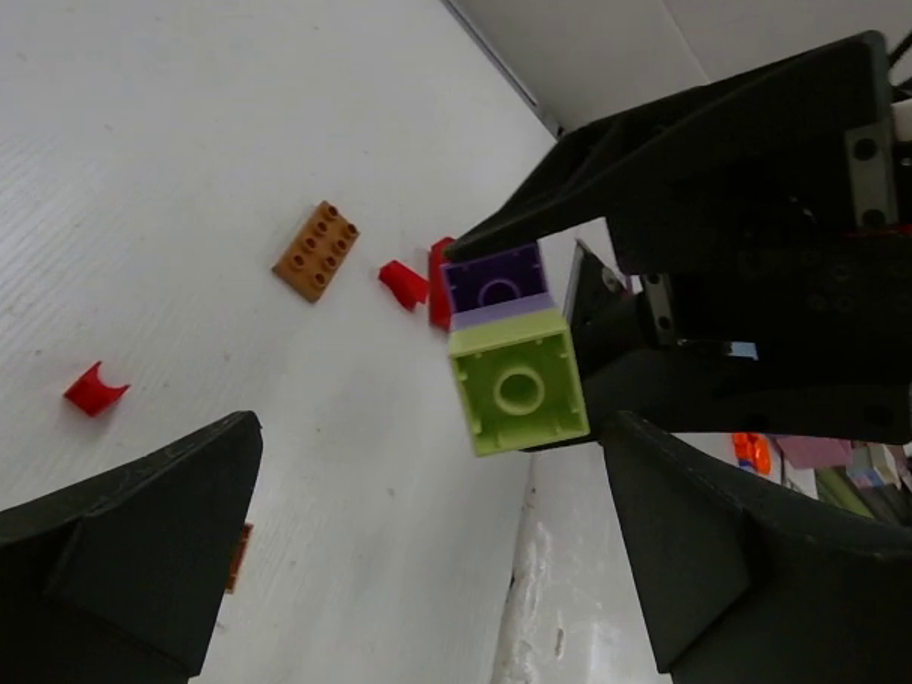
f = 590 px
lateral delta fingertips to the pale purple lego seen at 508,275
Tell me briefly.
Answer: 2.4 centimeters to the right or so.
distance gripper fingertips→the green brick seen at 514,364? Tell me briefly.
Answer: 2.7 centimeters, roughly.
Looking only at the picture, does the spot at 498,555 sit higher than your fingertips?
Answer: No.
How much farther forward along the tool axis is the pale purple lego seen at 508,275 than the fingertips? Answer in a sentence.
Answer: That'd be 5.5 centimeters.
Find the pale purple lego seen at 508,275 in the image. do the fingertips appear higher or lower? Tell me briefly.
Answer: The fingertips are lower in the image.
